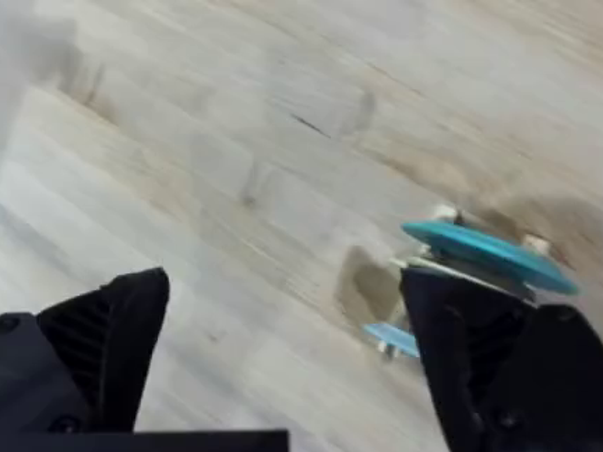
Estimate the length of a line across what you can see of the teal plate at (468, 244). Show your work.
Real size ~ 9.7 cm
Opposite edges: (412, 223), (575, 285)
Size in pixels = sqrt((575 - 412)**2 + (285 - 223)**2) = 174 px
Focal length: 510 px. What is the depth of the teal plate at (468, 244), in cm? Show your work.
Distance from the camera = focal length * real size / size in pixels = 510 * 9.7 / 174 = 28.4 cm
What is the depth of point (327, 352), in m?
0.436
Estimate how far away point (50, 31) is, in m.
0.518
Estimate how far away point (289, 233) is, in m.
0.443
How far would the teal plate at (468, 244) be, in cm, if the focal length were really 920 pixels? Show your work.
Distance from the camera = focal length * real size / size in pixels = 920 * 9.7 / 174 = 51.3 cm
